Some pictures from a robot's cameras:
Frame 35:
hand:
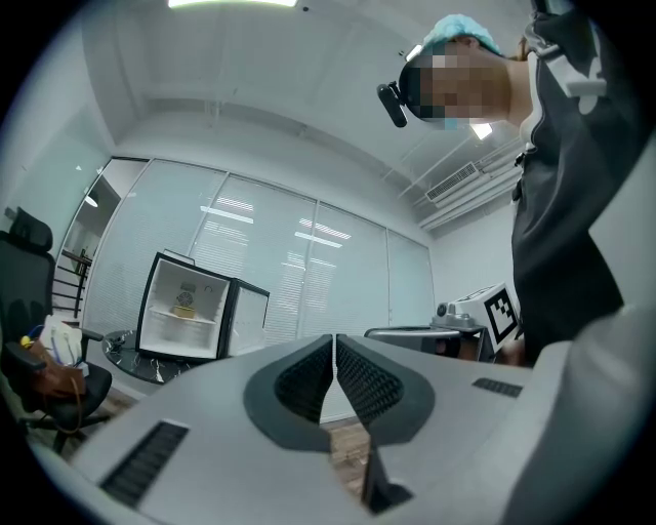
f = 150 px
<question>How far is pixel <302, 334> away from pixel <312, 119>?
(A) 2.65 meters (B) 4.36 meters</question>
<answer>(A)</answer>
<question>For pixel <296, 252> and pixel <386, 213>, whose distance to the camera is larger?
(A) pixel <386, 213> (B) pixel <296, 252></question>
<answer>(A)</answer>
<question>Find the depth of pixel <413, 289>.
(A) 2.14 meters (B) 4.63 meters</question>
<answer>(A)</answer>
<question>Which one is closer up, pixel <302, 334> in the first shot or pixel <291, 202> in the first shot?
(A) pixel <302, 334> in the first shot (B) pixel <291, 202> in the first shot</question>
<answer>(A)</answer>
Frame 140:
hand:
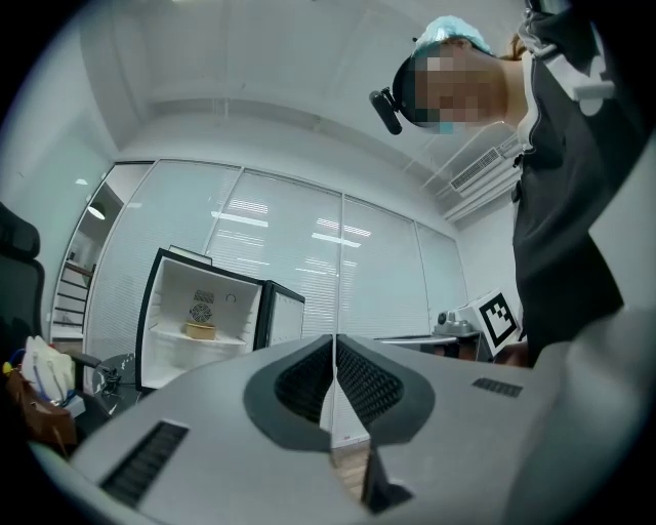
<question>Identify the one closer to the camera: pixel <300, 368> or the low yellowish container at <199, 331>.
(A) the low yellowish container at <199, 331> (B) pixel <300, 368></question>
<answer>(B)</answer>
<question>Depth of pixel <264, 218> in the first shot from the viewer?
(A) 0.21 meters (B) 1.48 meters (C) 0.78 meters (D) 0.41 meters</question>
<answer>(B)</answer>
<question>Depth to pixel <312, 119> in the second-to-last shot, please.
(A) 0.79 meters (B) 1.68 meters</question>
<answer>(B)</answer>
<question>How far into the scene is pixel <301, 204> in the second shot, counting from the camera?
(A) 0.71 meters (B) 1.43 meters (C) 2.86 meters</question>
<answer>(B)</answer>
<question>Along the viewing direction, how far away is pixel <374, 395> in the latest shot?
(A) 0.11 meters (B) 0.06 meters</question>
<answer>(B)</answer>
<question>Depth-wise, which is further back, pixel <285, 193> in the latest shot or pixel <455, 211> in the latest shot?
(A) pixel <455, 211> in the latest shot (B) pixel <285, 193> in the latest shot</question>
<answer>(A)</answer>
